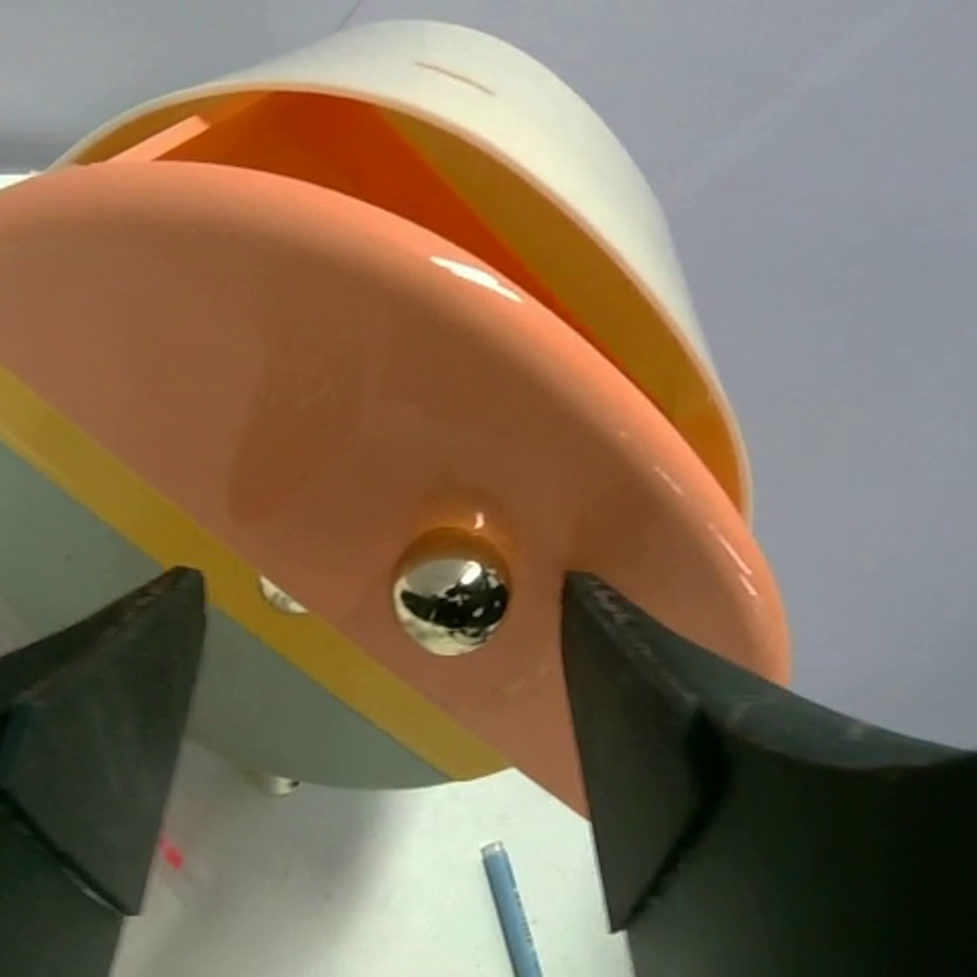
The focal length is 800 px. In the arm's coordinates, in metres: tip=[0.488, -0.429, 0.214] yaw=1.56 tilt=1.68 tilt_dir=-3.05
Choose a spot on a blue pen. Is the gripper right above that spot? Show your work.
Blue pen: at (497, 866)
Where the gripper would land: (379, 586)
Gap right in the image ≈ 0.240 m
Gap up in the image ≈ 0.078 m (measured parallel to the ground, though from here the point appears below the landing spot)
Image right, in the arm's axes = (cos(yaw), sin(yaw)) = (cos(1.56), sin(1.56)) = (0.011, 1.000)
Image up, in the arm's axes = (-sin(yaw), cos(yaw)) = (-1.000, 0.011)
Move = gap right · image right + gap up · image up = 0.240 · (0.011, 1.000) + 0.078 · (-1.000, 0.011) = (-0.075, 0.241) m
New position = tip + move = (0.488, -0.429) + (-0.075, 0.241) = (0.413, -0.188) m
Distance to move = √((-0.075)² + 0.241²) = 0.252 m
Lined up (within 0.02 m)? 0.252 ≥ 0.02, so no
